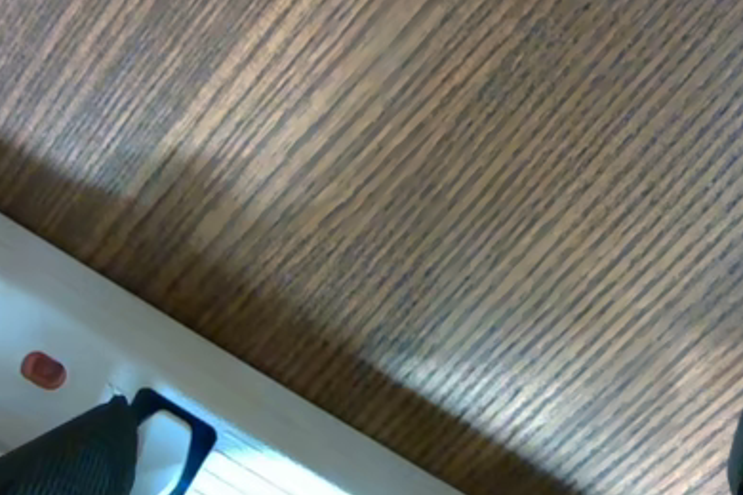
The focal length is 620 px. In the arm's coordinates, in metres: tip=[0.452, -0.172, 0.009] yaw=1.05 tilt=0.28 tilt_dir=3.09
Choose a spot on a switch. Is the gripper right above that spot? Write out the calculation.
Switch: pixel (162, 454)
Spot straight below the gripper: (448, 375)
Offset right in the image ≈ -0.044 m
Offset up in the image ≈ -0.007 m
Image right, in the arm's axes = (cos(yaw), sin(yaw)) = (cos(1.05), sin(1.05)) = (0.498, 0.867)
Image up, in the arm's axes = (-sin(yaw), cos(yaw)) = (-0.867, 0.498)
Move = offset right · image right + offset up · image up = -0.044 · (0.498, 0.867) + (-0.007) · (-0.867, 0.498) = (-0.016, -0.042) m
Goal = tip + move = (0.452, -0.172) + (-0.016, -0.042) = (0.436, -0.214) m
Length of the move = √((-0.016)² + (-0.042)²) = 0.045 m
Lined up (within 0.02 m)? 0.045 ≥ 0.02, so no
